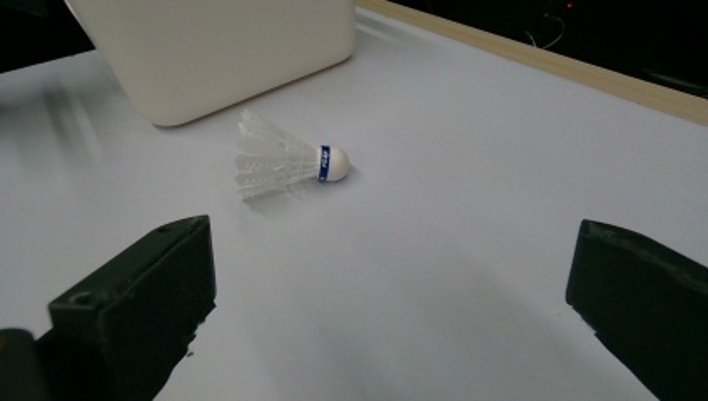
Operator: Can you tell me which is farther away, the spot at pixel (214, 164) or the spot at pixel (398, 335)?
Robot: The spot at pixel (214, 164) is the farther one.
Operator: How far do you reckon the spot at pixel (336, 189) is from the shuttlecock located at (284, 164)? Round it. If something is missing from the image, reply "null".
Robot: approx 0.04 m
